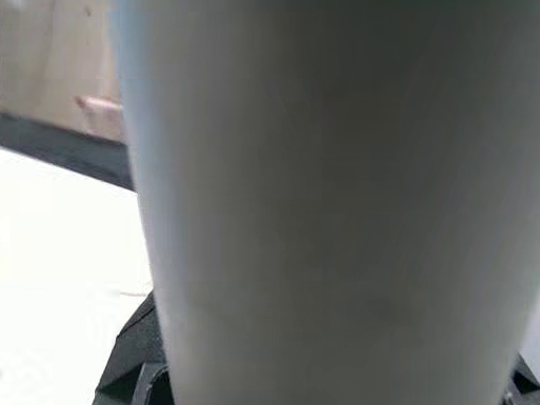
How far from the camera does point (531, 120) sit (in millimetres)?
43

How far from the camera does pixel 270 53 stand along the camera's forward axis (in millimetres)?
41

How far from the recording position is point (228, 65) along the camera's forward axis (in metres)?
0.043

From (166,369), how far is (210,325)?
14 mm

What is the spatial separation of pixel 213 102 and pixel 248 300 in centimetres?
2.4

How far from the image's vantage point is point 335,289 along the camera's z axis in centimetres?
5.0

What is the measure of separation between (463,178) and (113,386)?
0.057 m

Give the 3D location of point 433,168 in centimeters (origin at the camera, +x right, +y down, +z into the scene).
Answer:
(1.6, -0.3, 4.3)

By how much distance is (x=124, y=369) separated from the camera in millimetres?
66

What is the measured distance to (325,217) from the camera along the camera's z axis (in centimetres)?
4.6

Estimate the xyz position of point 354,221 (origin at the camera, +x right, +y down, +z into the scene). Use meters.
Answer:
(0.009, 0.002, 0.046)

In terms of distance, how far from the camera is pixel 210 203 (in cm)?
4.9

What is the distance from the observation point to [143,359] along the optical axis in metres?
0.067

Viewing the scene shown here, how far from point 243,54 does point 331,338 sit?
0.115 feet

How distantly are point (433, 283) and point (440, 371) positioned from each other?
0.050 ft

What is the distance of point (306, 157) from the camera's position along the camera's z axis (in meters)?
0.044

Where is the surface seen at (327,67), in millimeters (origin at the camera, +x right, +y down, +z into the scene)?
(6, -13, 41)
